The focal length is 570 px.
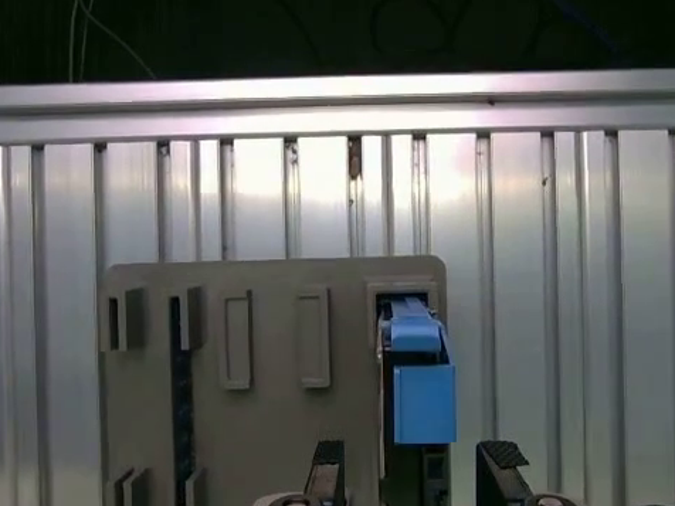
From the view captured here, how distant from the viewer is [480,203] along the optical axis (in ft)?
1.135

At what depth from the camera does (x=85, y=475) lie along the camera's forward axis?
14.36 inches

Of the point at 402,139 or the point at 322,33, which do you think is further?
the point at 322,33

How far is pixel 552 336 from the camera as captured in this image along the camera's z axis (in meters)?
0.343

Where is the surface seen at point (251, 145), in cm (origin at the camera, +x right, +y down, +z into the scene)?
(-5.3, -6.7, 35.5)

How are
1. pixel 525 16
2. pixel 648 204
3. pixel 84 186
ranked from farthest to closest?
pixel 525 16, pixel 84 186, pixel 648 204

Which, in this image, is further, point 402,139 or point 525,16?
point 525,16

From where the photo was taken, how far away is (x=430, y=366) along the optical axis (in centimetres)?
18.9

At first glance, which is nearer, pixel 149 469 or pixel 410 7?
pixel 149 469

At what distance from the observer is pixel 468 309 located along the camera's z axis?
345mm

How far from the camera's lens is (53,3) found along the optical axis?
4.076ft

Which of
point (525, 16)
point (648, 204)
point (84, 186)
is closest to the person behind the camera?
point (648, 204)

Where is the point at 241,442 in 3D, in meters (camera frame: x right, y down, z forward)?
(-0.058, 0.115, 0.348)

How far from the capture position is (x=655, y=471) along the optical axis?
0.337 meters

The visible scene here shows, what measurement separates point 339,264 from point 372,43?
0.955 metres

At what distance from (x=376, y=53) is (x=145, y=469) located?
40.06 inches

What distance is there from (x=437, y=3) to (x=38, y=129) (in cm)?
100.0

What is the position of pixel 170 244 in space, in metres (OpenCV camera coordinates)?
(-0.104, -0.005, 0.360)

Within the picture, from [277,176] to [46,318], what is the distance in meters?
0.172

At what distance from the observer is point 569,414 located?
341mm

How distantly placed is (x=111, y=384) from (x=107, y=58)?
106.9 centimetres

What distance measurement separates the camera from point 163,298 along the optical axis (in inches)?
13.79

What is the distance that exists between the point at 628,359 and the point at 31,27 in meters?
1.357
